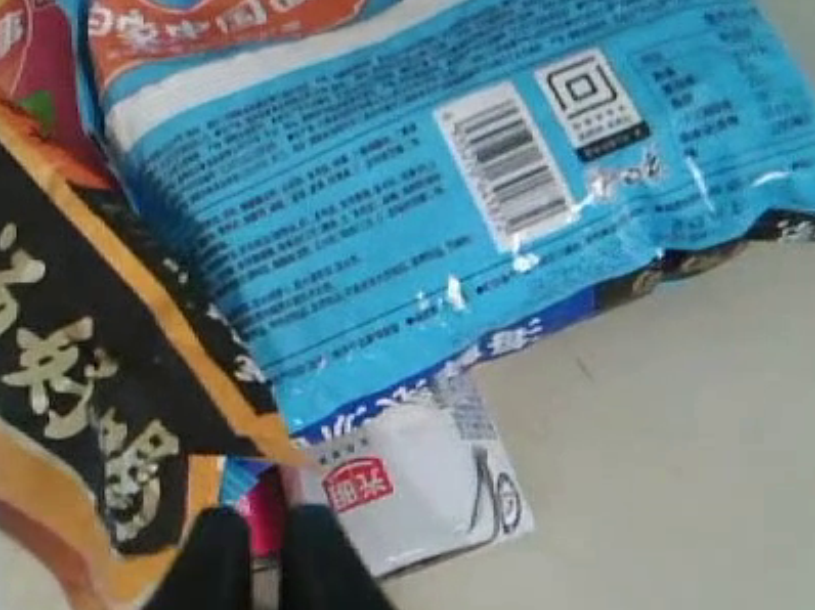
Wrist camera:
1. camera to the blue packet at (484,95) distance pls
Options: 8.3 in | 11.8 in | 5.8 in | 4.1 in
8.3 in
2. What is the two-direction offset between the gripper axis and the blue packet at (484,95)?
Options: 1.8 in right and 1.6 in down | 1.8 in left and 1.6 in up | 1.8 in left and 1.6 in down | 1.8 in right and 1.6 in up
1.8 in right and 1.6 in up
